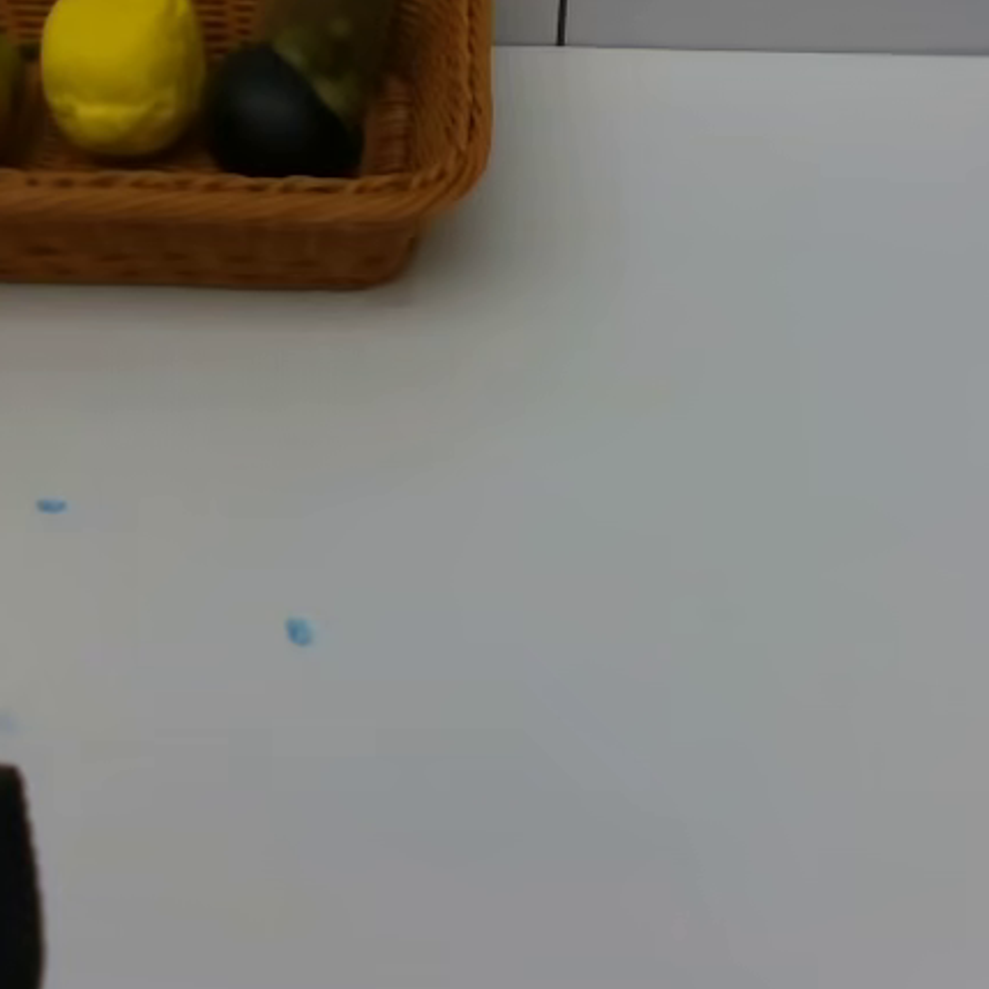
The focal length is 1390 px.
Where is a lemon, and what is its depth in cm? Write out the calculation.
Position in the image: (121, 38)
Opposite edges: (42, 62), (204, 62)
Apparent size = 204 − 42 = 162 px
Real size ≈ 6.1 cm
Depth = focal length × real size ÷ apparent size = 1390 × 6.1 ÷ 162 = 52.3 cm
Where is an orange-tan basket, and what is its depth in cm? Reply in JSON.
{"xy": [44, 217], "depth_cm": 48.8}
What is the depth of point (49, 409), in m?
0.50
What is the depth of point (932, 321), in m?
0.55
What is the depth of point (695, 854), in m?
0.40
